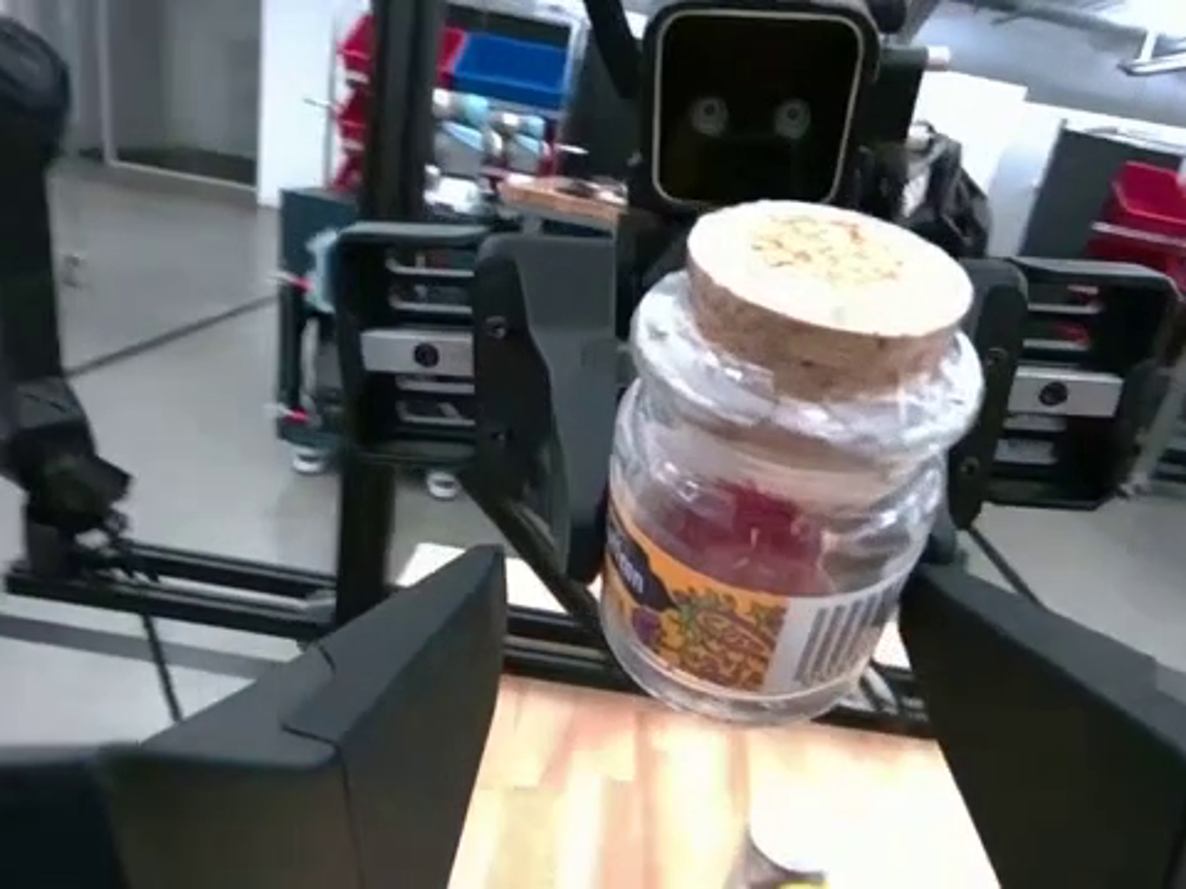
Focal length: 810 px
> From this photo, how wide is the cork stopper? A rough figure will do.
Roughly 1 inch.
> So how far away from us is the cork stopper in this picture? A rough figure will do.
I'd say 3 inches.
